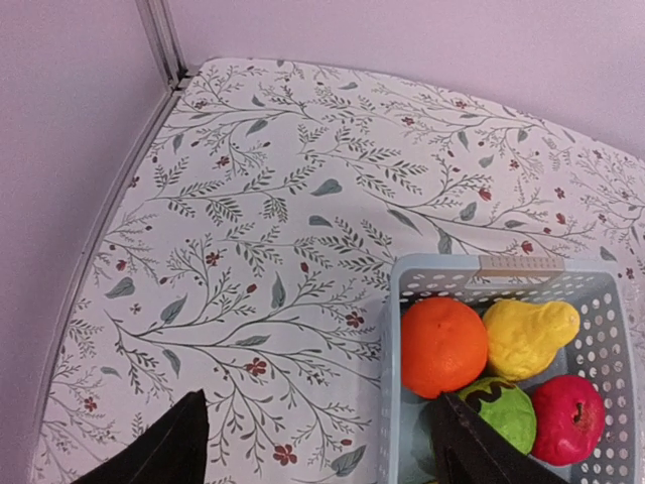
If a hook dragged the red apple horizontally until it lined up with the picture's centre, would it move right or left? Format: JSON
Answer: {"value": "left"}
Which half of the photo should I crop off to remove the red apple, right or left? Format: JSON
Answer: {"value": "right"}
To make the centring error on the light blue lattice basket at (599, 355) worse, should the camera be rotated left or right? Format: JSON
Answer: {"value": "left"}
